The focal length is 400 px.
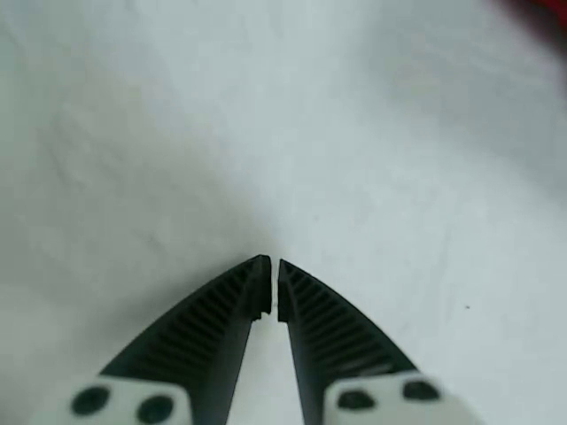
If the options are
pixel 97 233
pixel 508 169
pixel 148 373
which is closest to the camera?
pixel 148 373

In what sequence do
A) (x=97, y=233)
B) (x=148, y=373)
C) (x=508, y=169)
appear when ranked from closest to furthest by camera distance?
(x=148, y=373), (x=97, y=233), (x=508, y=169)

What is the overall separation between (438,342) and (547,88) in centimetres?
9.8

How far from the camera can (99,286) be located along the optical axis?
4.78 inches

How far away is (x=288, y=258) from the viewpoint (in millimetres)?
130

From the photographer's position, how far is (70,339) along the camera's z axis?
0.397 ft

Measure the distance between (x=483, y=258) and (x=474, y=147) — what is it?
0.04 meters

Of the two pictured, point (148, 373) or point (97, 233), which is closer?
point (148, 373)

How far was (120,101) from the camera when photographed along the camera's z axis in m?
0.12

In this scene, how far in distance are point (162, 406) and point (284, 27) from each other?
0.362ft

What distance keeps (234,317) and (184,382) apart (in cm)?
2.1

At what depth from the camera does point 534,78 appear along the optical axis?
5.53 inches

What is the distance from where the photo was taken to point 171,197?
0.12m

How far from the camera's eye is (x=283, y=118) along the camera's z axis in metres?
0.13

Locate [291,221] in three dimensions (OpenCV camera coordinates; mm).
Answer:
(0, 3, 130)

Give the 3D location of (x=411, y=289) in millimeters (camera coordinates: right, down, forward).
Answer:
(41, 26, 137)

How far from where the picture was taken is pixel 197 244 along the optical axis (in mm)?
125

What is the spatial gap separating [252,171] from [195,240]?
2.8 cm

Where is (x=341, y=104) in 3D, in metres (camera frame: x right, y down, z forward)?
(0.016, -0.036, 0.130)

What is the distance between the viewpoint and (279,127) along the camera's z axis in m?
0.13

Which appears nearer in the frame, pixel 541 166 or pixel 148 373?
pixel 148 373

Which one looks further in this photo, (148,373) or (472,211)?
(472,211)
